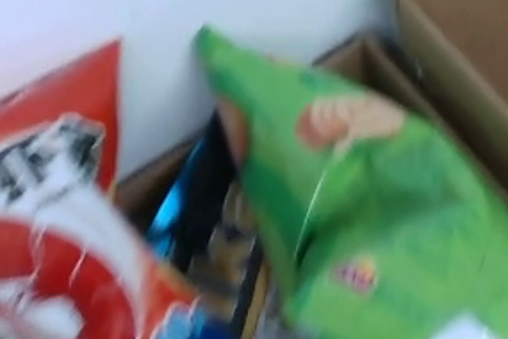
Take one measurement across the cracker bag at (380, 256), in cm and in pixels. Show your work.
True span ≈ 9.8 cm
Endpoints: (289, 324), (481, 182)
Span in pixels = √((481 - 289)² + (324 - 182)²) = 239 px
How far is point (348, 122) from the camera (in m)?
0.453
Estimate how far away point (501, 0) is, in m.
0.542
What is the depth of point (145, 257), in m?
0.408
